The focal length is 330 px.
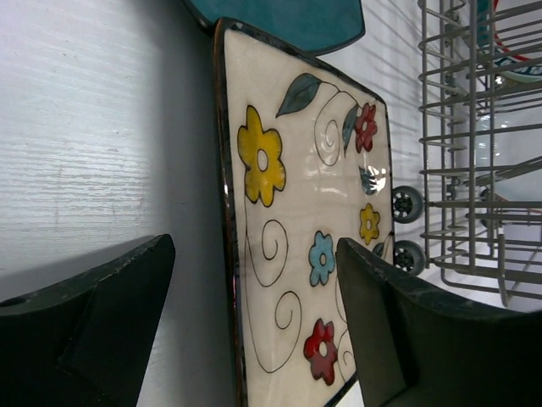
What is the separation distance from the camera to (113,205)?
0.447 feet

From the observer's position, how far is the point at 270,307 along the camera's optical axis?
17.2 centimetres

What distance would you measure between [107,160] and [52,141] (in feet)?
0.068

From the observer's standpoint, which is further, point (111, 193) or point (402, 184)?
point (402, 184)

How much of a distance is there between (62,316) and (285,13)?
188mm

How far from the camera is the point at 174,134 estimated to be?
15.7cm

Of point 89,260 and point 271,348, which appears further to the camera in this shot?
point 271,348

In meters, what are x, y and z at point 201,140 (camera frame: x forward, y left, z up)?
(0.168, 0.032, 0.034)

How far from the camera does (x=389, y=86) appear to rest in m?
0.343

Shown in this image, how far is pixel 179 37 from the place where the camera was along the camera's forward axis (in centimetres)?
15.9

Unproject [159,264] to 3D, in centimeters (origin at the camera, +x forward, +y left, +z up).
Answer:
(13.1, 4.1, -2.3)

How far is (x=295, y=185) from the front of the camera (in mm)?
195

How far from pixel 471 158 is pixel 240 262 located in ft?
0.741

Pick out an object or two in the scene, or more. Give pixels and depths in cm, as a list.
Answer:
- floral square plate (305, 220): 20.3 cm
- teal square plate (279, 17): 18.6 cm

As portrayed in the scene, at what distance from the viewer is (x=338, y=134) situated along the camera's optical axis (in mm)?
237

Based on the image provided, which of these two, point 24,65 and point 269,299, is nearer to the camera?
point 24,65

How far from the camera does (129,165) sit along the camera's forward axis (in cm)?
14.1

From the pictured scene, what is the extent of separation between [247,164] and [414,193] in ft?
0.688
